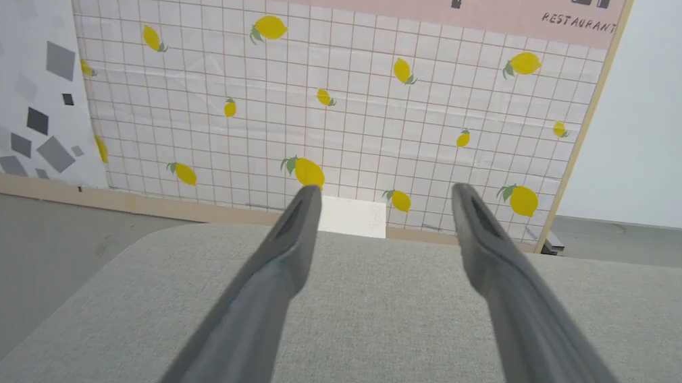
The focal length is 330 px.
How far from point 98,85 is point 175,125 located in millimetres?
211

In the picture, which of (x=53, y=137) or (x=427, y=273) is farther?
(x=53, y=137)

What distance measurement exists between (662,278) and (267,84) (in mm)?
820

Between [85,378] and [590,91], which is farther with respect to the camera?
[590,91]

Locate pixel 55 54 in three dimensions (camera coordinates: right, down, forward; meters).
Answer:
(-0.715, -0.345, 0.847)

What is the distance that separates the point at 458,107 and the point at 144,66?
78.2 centimetres

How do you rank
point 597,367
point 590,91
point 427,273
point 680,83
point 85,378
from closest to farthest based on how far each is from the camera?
point 597,367
point 85,378
point 427,273
point 590,91
point 680,83

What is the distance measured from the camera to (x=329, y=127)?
0.853 metres

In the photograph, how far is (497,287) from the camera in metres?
0.085

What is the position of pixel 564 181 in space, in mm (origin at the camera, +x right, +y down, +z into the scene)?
(602, -26, 841)

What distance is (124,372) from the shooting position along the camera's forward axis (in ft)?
0.828

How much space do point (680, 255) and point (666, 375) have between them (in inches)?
47.61

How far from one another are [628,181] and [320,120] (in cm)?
103.8

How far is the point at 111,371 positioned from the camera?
25.3 cm

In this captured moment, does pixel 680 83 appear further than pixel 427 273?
Yes

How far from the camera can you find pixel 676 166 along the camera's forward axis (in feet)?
3.170

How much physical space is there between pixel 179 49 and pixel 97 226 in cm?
59.1

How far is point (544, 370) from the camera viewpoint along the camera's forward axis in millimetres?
63

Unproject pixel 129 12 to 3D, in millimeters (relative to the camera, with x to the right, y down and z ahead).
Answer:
(-495, -420, 780)

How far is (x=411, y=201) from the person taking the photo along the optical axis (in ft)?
3.030

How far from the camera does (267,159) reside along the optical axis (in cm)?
91.7

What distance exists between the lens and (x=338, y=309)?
1.009 feet

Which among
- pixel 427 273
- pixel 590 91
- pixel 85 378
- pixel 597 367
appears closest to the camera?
pixel 597 367
